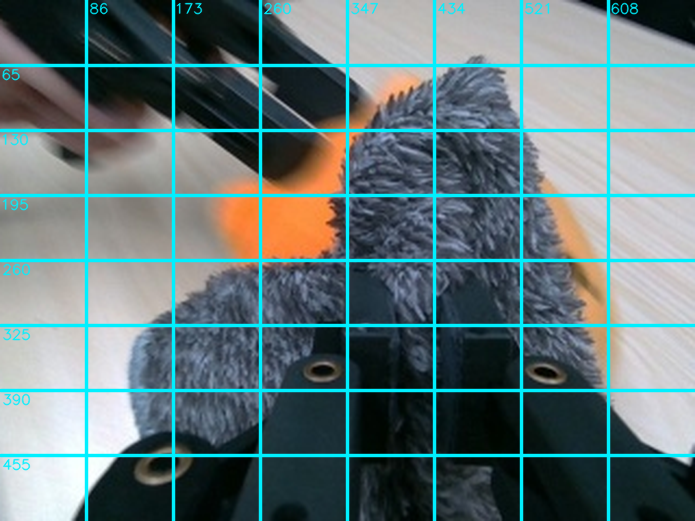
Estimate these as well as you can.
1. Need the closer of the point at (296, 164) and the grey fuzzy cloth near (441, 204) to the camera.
The closer one is the grey fuzzy cloth near (441, 204).
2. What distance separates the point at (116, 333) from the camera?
Somewhere near 23.0 cm.
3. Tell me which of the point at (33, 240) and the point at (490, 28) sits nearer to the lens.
The point at (33, 240) is the nearer one.
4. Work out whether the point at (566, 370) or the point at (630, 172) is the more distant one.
The point at (630, 172) is further away.
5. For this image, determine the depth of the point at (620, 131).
Around 34.3 cm.
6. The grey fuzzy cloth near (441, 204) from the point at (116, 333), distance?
Close to 19.7 cm.
